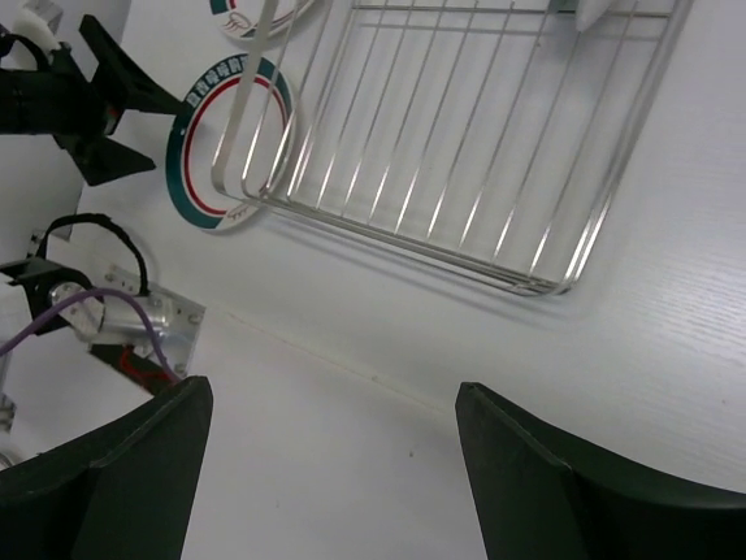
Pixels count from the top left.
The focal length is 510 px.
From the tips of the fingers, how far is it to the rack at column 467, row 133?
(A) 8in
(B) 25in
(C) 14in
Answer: C
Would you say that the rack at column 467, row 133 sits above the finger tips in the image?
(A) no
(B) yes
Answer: B
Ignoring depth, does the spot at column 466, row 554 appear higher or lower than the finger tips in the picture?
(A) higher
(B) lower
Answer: B
